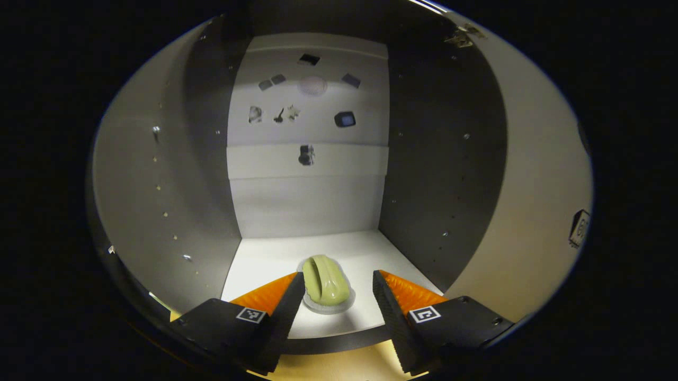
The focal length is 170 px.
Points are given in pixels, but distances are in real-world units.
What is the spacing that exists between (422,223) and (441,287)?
136 millimetres

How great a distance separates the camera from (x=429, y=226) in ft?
0.82

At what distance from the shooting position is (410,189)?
0.999 feet

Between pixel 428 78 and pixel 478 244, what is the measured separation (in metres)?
0.30

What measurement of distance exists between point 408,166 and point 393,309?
287 mm

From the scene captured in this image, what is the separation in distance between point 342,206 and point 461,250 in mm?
281

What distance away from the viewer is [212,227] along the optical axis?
0.716ft

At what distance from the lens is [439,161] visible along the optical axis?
0.736ft

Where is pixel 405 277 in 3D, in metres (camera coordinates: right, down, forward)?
(0.123, 0.174, 0.254)

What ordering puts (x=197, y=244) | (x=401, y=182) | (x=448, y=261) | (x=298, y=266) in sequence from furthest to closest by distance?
(x=401, y=182)
(x=298, y=266)
(x=448, y=261)
(x=197, y=244)

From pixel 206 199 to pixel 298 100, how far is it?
0.28 m

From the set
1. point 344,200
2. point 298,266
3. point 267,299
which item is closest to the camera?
point 267,299

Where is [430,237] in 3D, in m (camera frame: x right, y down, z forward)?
(0.156, 0.086, 0.246)

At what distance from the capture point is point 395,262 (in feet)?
1.00

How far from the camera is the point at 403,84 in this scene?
27.1 centimetres

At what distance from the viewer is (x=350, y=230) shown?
43.3cm

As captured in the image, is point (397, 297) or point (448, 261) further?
point (448, 261)

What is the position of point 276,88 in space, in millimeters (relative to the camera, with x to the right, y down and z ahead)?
(-131, -256, 283)

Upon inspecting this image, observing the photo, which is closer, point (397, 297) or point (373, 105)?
point (397, 297)

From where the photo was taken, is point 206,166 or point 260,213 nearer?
point 206,166

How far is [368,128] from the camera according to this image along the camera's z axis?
1.177ft

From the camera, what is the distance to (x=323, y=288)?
0.20 meters

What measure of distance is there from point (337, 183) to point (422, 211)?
0.636 feet
